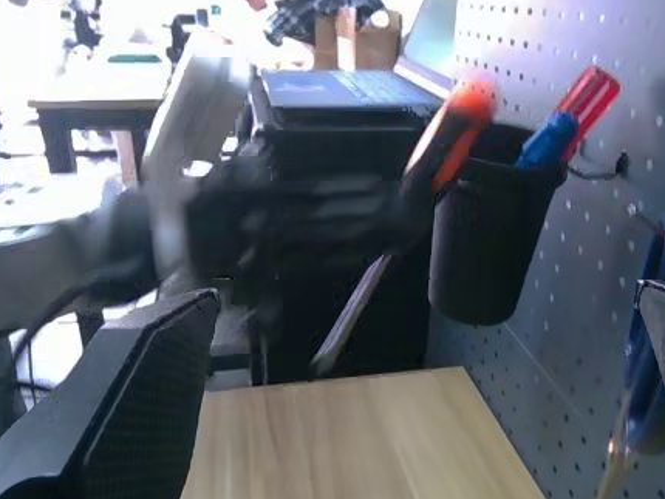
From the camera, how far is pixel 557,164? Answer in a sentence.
That's 34.0 cm.
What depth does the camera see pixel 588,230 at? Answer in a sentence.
It's about 40.4 cm away.
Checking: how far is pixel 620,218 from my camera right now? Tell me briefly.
Looks like 36.6 cm.
